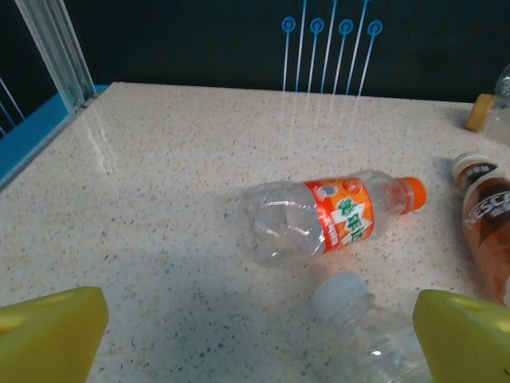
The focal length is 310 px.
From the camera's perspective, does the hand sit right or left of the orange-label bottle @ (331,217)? left
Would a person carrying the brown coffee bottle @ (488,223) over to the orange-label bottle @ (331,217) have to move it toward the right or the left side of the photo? left
